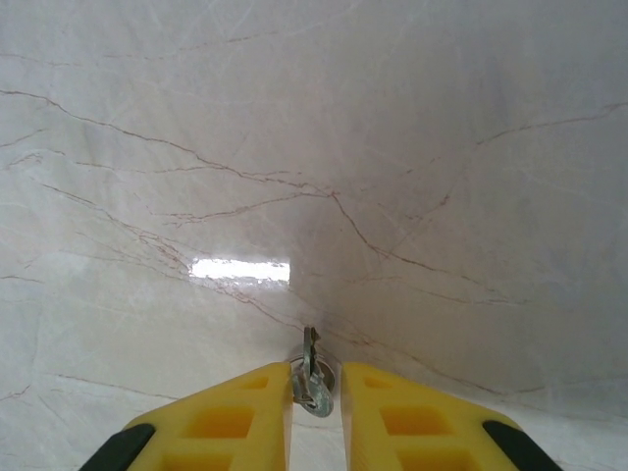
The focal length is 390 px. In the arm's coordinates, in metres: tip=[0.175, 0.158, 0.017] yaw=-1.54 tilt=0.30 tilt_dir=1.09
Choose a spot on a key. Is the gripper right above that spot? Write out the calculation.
Key: pixel (311, 359)
Where the gripper would land: (322, 365)
Gap right in the image ≈ -0.003 m
Gap up in the image ≈ 0.001 m
Image right, in the arm's axes = (cos(yaw), sin(yaw)) = (cos(-1.54), sin(-1.54)) = (0.031, -1.000)
Image up, in the arm's axes = (-sin(yaw), cos(yaw)) = (1.000, 0.031)
Move = gap right × image right + gap up × image up = -0.003 × (0.031, -1.000) + 0.001 × (1.000, 0.031) = (0.001, 0.003) m
Goal = tip + move = (0.175, 0.158) + (0.001, 0.003) = (0.176, 0.161) m
Length of the move = √(0.001² + 0.003²) = 0.003 m
Lined up (within 0.02 m)? 0.003 < 0.02, so yes
